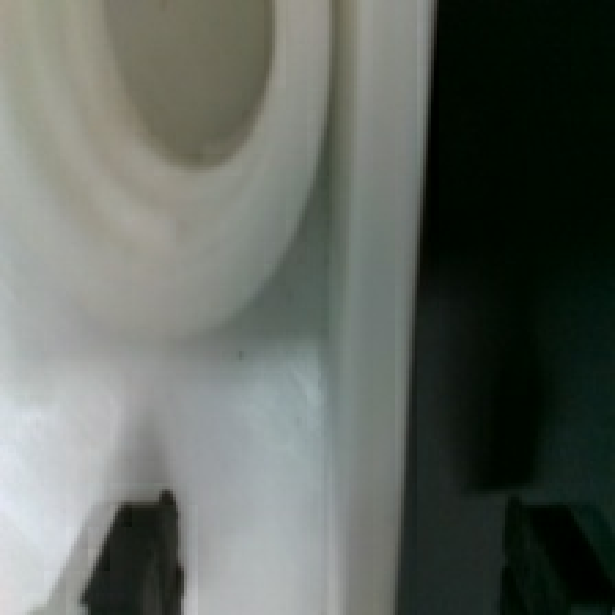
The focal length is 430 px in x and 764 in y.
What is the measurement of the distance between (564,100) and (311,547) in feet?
0.24

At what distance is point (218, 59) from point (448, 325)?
5.4cm

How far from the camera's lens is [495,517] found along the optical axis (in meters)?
0.10

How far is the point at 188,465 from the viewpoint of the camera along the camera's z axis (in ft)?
0.30

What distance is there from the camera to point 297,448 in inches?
3.68

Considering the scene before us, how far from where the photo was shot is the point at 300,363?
0.292 feet

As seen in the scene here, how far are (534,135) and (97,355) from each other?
0.285 feet

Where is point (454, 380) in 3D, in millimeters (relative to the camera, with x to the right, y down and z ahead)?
(30, 9, 92)

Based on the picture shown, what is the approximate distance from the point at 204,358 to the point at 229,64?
3.2cm

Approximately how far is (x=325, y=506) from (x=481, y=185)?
0.165 feet

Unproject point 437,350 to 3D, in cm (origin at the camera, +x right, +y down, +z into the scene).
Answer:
(2.6, 0.6, 9.0)

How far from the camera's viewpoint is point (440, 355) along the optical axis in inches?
3.55

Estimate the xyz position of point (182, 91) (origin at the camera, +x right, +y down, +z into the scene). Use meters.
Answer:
(-0.023, -0.022, 0.079)

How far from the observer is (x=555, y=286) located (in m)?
0.09

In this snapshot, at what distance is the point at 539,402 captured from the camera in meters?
0.09

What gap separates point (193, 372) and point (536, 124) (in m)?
0.07

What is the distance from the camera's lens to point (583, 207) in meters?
0.08

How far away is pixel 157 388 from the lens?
0.09m
